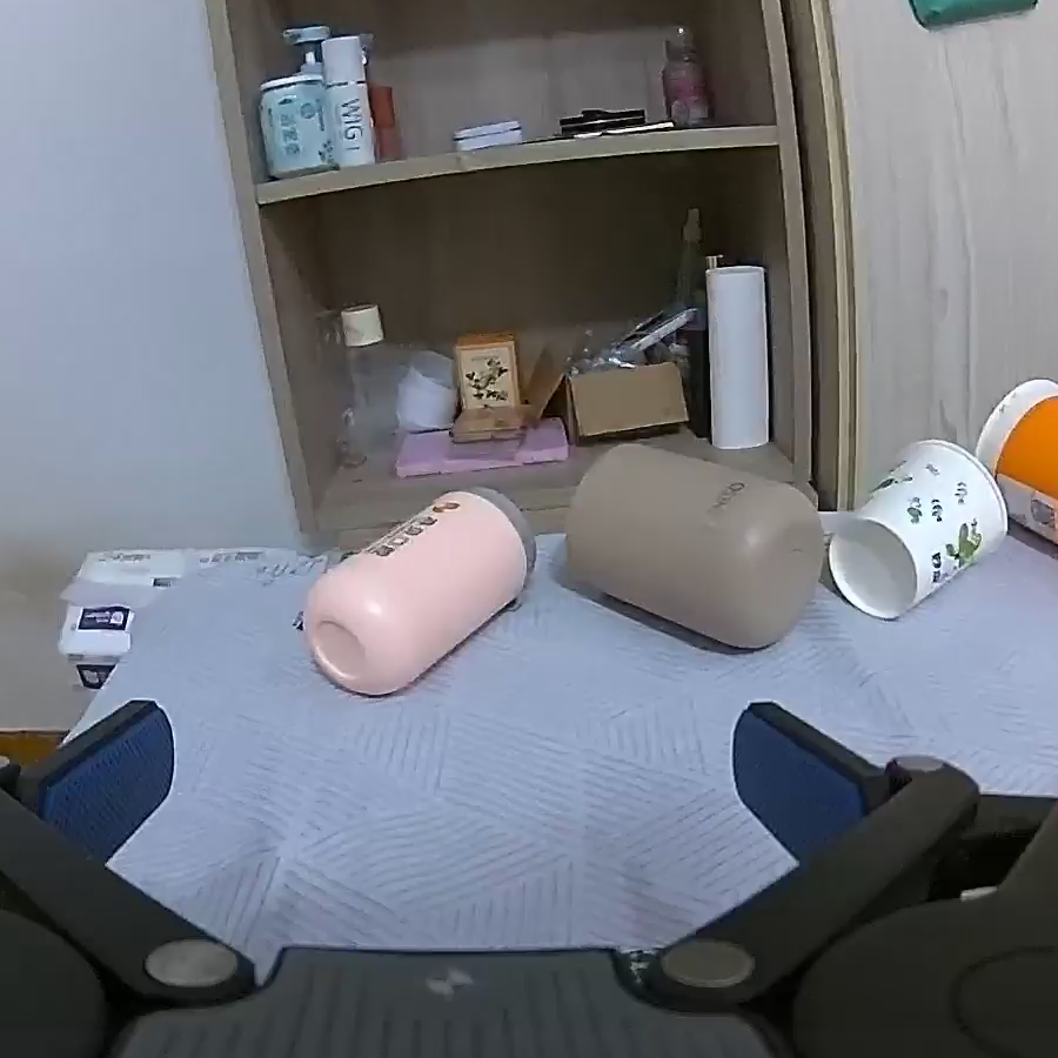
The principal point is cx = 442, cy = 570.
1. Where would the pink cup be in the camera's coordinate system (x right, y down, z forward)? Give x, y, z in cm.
(-0.9, 3.6, 38.0)
